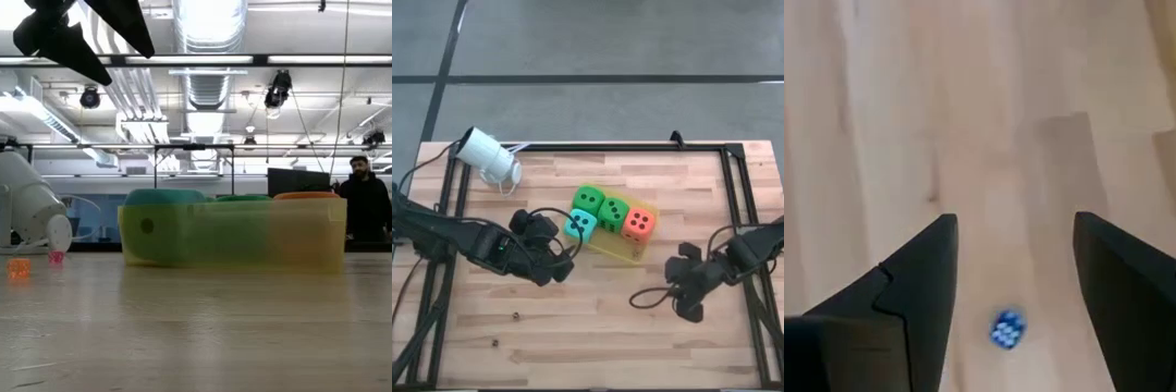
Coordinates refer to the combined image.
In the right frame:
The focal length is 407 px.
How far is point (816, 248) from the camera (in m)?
0.24
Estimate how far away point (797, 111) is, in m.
0.25
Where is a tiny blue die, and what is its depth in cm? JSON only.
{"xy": [1007, 327], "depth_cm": 19.9}
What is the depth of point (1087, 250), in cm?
9.5
